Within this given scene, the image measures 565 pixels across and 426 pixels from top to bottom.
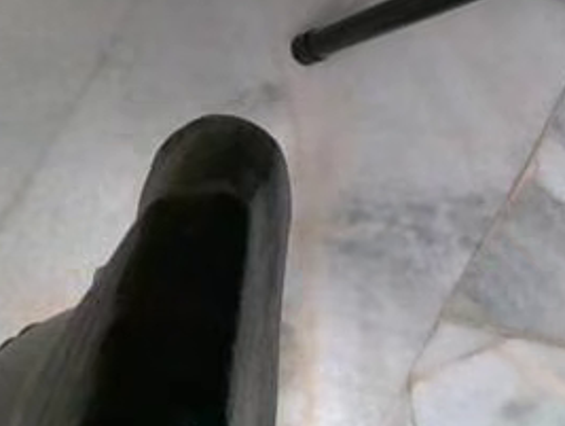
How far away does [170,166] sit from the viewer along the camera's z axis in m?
0.09

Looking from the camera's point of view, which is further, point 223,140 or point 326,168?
point 326,168

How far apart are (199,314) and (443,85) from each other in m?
0.60

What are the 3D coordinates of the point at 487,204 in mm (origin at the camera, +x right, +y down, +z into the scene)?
(157, -7, 646)

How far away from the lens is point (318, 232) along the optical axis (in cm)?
64.7

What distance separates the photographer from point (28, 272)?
644 millimetres

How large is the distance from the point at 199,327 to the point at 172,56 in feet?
1.93

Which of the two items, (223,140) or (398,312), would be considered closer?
(223,140)

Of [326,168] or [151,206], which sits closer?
[151,206]

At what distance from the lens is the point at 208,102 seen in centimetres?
63.8

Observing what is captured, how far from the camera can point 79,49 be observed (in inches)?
25.00

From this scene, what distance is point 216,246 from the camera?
0.07 m

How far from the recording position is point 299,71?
0.64 m

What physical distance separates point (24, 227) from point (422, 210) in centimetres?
29.5

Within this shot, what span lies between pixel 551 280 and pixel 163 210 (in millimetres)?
615

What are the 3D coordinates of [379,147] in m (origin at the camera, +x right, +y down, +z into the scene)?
(0.074, -0.050, 0.643)

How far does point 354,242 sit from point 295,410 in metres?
0.13

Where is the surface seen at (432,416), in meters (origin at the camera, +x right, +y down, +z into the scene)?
(0.114, 0.152, 0.657)

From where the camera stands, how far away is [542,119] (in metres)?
0.64

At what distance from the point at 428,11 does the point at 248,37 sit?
6.66 inches

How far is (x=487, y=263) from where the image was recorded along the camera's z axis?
0.65 meters
